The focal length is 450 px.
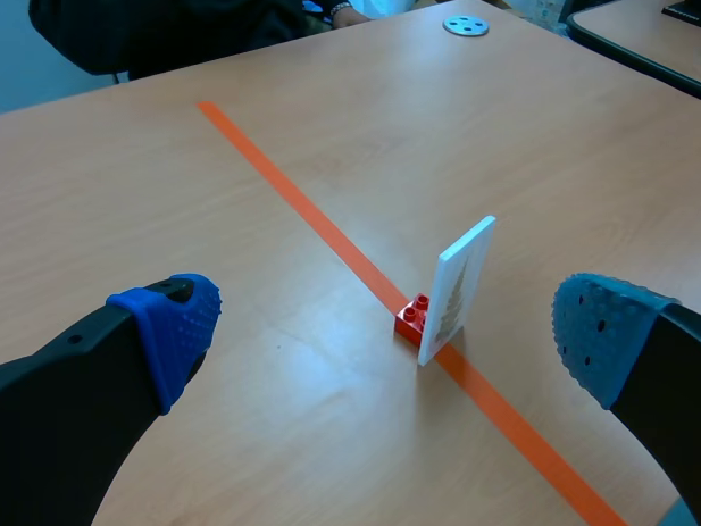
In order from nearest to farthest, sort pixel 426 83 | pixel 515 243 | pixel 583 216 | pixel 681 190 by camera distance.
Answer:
1. pixel 515 243
2. pixel 583 216
3. pixel 681 190
4. pixel 426 83

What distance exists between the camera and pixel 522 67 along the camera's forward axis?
659 mm

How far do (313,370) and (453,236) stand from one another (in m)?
0.190

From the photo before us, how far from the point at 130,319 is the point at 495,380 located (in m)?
0.297

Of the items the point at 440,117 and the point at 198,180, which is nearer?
the point at 198,180

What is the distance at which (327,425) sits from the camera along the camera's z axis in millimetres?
301

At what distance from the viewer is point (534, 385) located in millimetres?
328

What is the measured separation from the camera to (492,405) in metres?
0.316

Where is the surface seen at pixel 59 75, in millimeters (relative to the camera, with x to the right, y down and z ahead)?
(-605, -390, 930)

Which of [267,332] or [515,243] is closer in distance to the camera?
[267,332]

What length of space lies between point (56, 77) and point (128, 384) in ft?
3.591

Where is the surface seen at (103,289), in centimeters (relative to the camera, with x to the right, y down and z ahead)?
(-20.2, 2.2, 36.4)

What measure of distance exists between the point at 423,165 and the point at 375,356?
0.245 m

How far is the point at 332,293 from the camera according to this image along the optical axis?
1.225 feet

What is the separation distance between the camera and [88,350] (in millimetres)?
75

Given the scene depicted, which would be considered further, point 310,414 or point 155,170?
point 155,170

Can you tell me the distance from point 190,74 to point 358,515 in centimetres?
56.3

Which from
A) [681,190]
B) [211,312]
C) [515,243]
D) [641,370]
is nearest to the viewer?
[641,370]

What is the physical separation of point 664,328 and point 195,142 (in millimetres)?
499

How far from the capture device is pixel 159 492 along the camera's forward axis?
0.269 meters

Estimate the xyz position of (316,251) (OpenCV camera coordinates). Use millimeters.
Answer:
(-30, -10, 402)

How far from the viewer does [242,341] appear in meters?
0.340

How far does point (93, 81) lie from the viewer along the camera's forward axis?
0.971 metres
